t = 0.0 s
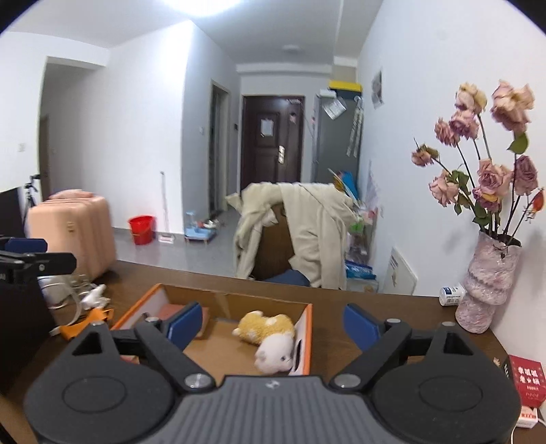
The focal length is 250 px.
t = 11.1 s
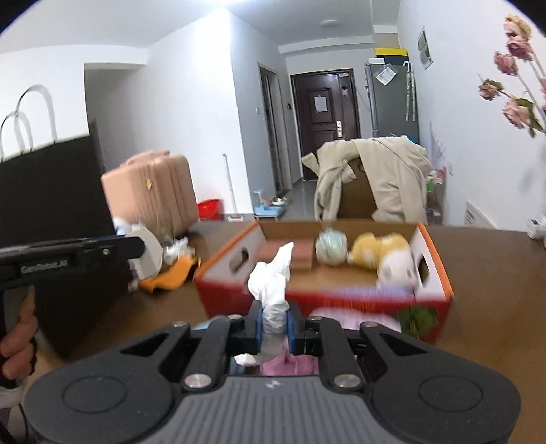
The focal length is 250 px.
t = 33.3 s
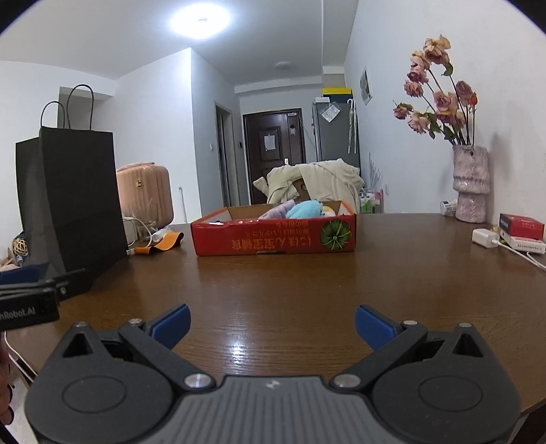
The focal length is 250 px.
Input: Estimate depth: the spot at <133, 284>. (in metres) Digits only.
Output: 0.398
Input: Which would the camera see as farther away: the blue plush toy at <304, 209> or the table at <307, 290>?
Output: blue plush toy
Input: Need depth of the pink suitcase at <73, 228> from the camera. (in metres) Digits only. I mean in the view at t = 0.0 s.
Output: 0.509
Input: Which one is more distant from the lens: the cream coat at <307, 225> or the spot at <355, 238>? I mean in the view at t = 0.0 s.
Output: spot at <355, 238>
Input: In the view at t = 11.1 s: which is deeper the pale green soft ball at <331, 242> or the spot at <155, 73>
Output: spot at <155, 73>
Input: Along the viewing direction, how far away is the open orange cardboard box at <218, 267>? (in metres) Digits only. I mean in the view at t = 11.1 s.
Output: 0.385
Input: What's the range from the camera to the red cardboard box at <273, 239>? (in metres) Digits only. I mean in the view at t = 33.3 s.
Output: 0.474
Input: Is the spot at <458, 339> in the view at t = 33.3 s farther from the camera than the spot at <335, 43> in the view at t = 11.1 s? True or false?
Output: False
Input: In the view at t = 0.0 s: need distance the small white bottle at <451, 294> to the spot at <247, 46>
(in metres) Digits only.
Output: 3.960
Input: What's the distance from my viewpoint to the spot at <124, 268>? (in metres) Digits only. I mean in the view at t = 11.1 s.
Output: 0.458
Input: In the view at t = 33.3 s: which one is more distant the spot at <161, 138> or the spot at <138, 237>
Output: spot at <161, 138>
